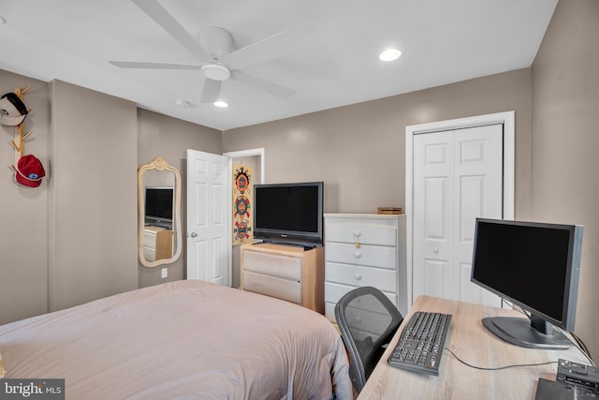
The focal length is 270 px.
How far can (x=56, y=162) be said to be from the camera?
8.10 feet

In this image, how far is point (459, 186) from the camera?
8.41 ft

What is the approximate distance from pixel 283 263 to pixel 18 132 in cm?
271

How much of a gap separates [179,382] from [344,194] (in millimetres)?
2487

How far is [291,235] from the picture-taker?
3.37 metres

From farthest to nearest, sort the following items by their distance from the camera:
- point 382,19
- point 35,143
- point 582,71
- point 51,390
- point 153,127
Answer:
point 153,127 > point 35,143 > point 382,19 > point 582,71 > point 51,390

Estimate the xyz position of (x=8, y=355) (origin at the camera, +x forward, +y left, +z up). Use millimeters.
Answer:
(1246, 1339, -716)

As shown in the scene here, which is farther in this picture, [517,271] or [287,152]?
[287,152]

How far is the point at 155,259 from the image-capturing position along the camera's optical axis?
338cm

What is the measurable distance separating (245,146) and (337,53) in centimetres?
231

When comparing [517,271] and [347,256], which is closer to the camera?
[517,271]

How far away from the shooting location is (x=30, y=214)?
243 cm

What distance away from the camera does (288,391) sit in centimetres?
130

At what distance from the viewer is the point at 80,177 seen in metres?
2.62

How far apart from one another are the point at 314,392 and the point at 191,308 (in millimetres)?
911

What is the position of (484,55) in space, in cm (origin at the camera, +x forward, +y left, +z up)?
(209, -143, 111)

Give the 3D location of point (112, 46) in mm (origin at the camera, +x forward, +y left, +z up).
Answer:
(1924, 1328, 1092)

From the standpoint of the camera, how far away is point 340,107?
325 centimetres

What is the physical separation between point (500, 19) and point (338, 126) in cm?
178

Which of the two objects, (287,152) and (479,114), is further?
(287,152)

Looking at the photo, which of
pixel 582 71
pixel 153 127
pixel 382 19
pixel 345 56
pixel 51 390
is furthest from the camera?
pixel 153 127

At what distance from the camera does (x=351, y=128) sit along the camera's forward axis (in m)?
3.16

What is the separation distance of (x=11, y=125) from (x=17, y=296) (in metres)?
1.48
